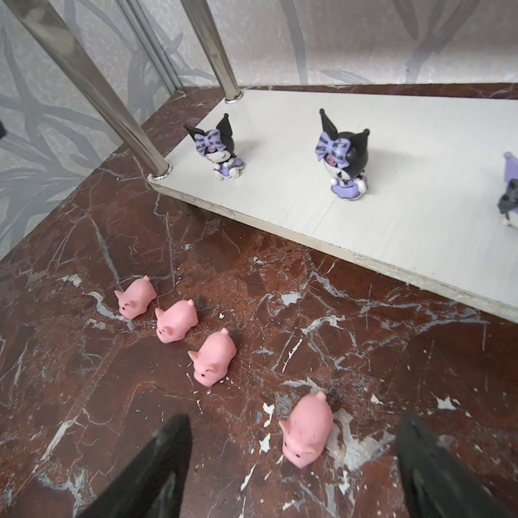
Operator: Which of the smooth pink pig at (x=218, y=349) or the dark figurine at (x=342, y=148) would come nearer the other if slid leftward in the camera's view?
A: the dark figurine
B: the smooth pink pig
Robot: A
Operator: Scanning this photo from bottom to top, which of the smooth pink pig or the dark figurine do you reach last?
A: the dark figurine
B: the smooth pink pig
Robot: A
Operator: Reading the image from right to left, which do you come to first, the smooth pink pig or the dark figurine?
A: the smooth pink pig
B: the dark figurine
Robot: B
